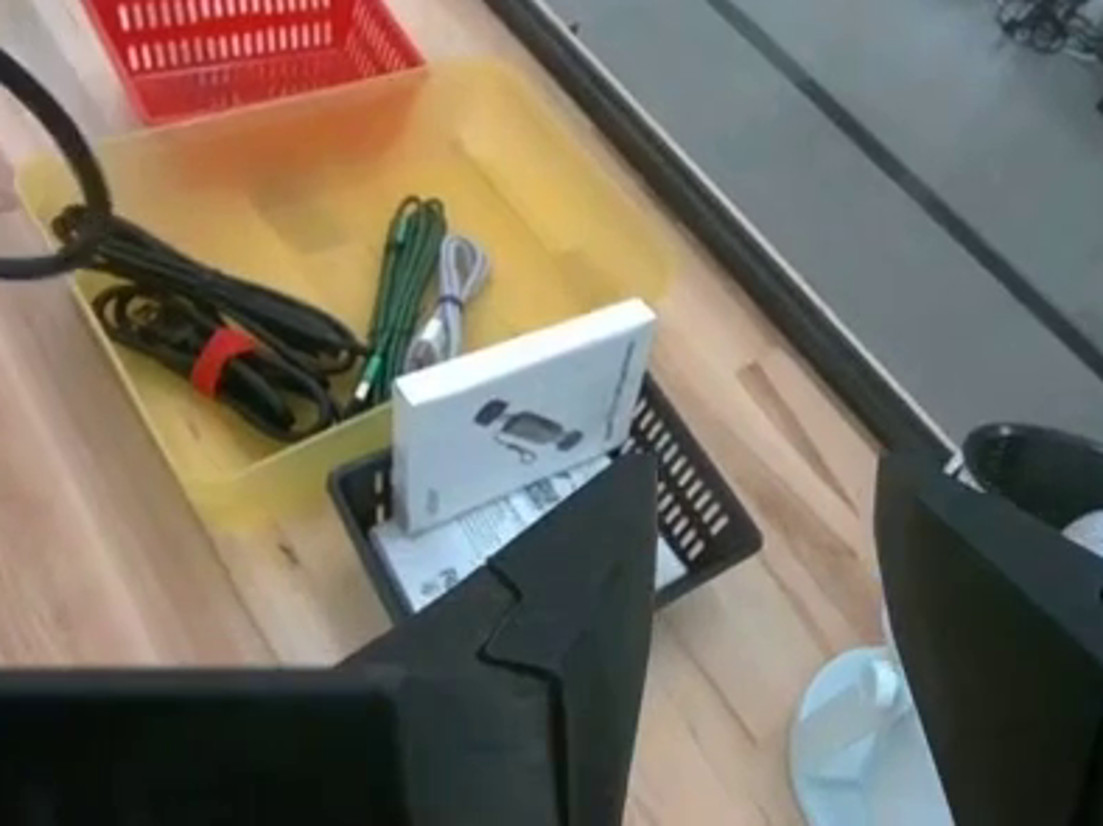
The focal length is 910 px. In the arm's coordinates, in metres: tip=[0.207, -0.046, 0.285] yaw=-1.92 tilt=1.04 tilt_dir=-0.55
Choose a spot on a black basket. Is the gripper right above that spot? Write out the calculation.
Black basket: pixel (709, 530)
Going straight down, the gripper lands: below the image
Gap right in the image ~ 0.094 m
Gap up in the image ~ 0.131 m
Image right, in the arm's axes = (cos(yaw), sin(yaw)) = (cos(-1.92), sin(-1.92)) = (-0.342, -0.940)
Image up, in the arm's axes = (-sin(yaw), cos(yaw)) = (0.940, -0.342)
Move = gap right * image right + gap up * image up = 0.094 * (-0.342, -0.940) + 0.131 * (0.940, -0.342) = (0.091, -0.133) m
New position = tip + move = (0.207, -0.046) + (0.091, -0.133) = (0.298, -0.179) m
Distance to move = sqrt(0.091**2 + (-0.133)**2) = 0.161 m
Lined up (within 0.02 m)? 0.161 >= 0.02, so no
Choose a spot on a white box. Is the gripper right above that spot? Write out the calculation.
White box: pixel (508, 413)
Going straight down, the gripper lands: below the image
Gap right in the image ~ -0.010 m
Gap up in the image ~ 0.148 m
Image right, in the arm's axes = (cos(yaw), sin(yaw)) = (cos(-1.92), sin(-1.92)) = (-0.342, -0.940)
Image up, in the arm's axes = (-sin(yaw), cos(yaw)) = (0.940, -0.342)
Move = gap right * image right + gap up * image up = -0.010 * (-0.342, -0.940) + 0.148 * (0.940, -0.342) = (0.143, -0.041) m
New position = tip + move = (0.207, -0.046) + (0.143, -0.041) = (0.350, -0.087) m
Distance to move = sqrt(0.143**2 + (-0.041)**2) = 0.149 m
Lined up (within 0.02 m)? 0.149 >= 0.02, so no
